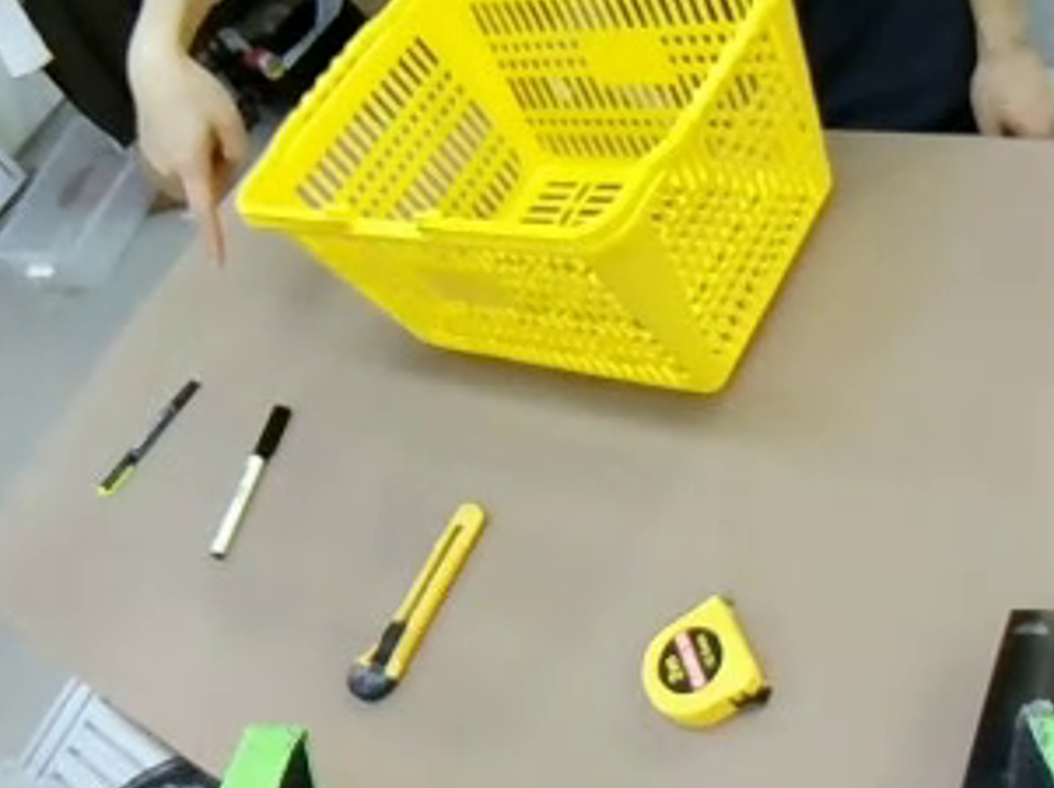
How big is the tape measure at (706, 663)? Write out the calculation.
True span ≈ 5.8 cm
Opposite edges: (650, 692), (747, 644)
Apparent span = √((747 - 650)² + (692 - 644)²) = 108 px
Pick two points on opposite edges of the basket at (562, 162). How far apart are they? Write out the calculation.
True span ≈ 38.9 cm
Opposite edges: (260, 162), (828, 162)
Apparent span = 828 - 260 = 568 px
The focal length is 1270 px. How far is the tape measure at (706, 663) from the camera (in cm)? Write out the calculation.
Depth = focal length · true span / apparent span = 1270 · 5.8 / 108 = 68.2 cm
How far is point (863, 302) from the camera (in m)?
0.790
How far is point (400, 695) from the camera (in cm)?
75.5
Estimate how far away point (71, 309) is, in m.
3.191
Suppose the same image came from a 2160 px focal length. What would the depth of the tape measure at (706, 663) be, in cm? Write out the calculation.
Depth = focal length · true span / apparent span = 2160 · 5.8 / 108 = 116.0 cm
